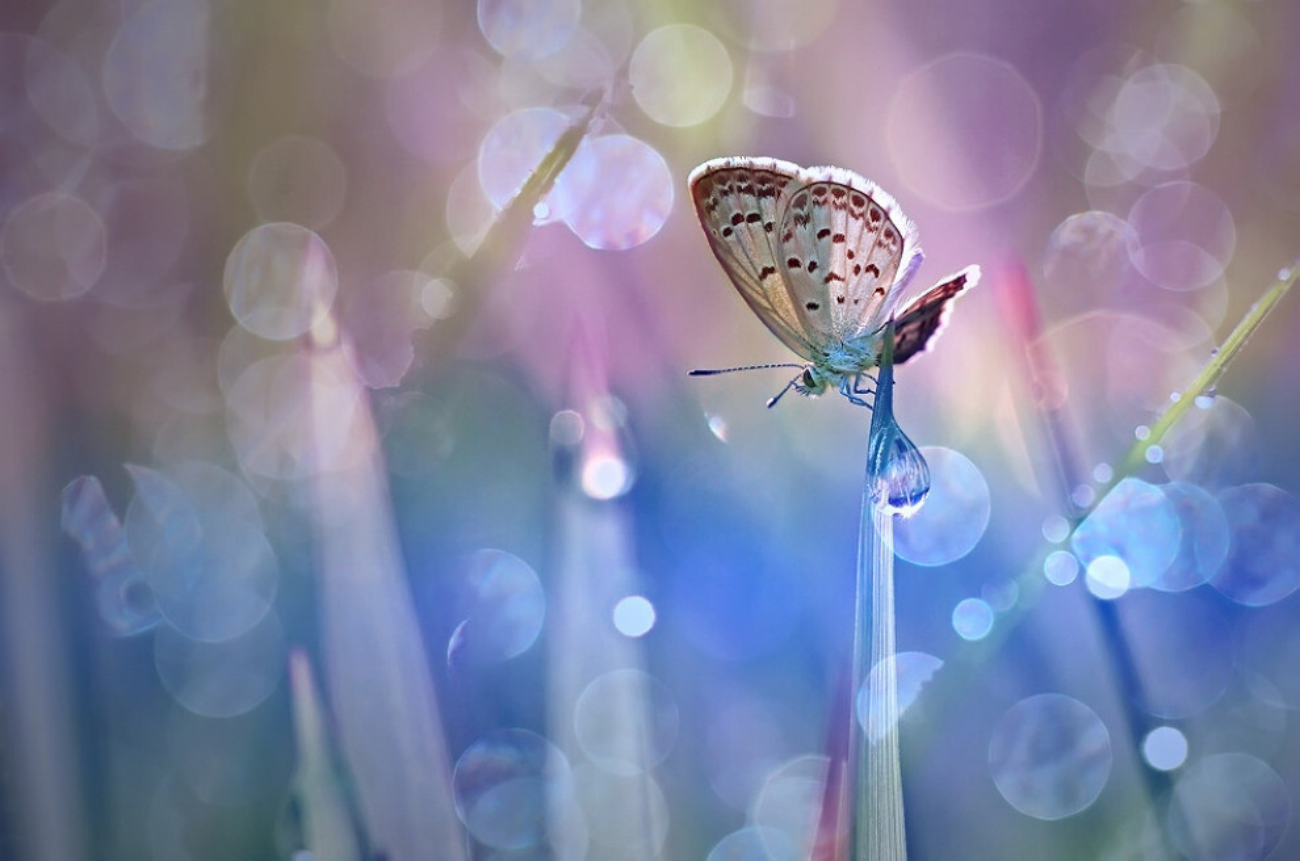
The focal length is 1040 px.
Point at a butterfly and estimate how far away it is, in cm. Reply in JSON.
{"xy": [821, 267], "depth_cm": 5.9}
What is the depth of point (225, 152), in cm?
7.0
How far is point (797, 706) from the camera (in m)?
0.065
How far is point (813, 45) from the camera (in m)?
0.078
